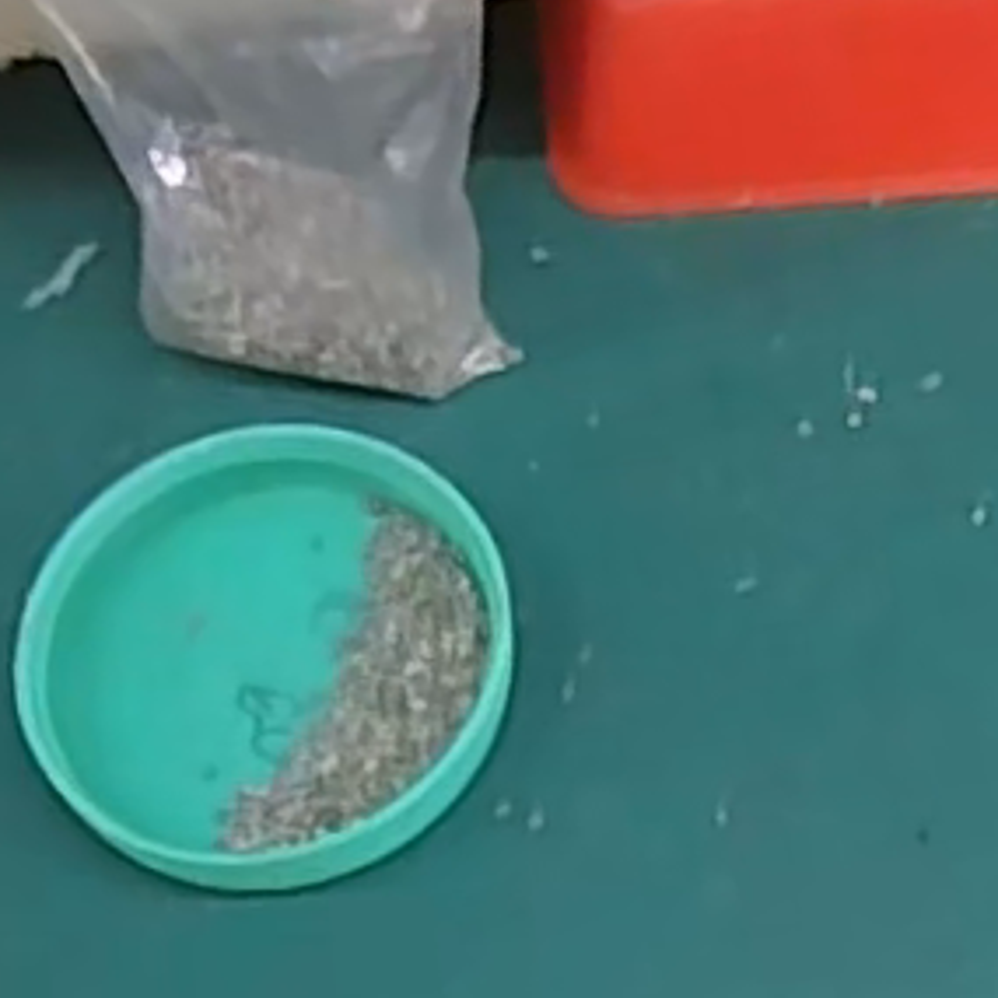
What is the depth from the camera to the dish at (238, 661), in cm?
27.5
